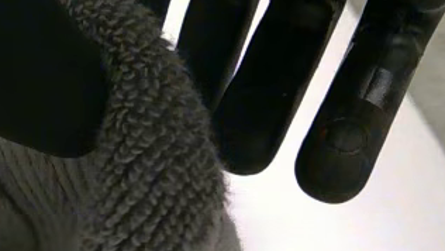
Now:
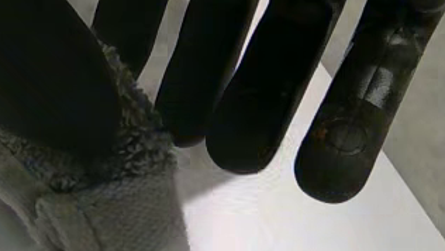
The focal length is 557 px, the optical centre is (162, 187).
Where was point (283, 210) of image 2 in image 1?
out of view
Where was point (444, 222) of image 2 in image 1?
out of view
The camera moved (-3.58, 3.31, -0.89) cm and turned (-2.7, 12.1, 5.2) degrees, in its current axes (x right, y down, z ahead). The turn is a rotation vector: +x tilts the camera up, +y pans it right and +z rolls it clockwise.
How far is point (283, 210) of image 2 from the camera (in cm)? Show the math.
Match in image 1: out of view, so can't triangulate
Depth by eye ≈ 37.6 cm
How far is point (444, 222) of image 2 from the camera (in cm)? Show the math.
Match in image 1: out of view, so can't triangulate
Depth by eye ≈ 64.3 cm
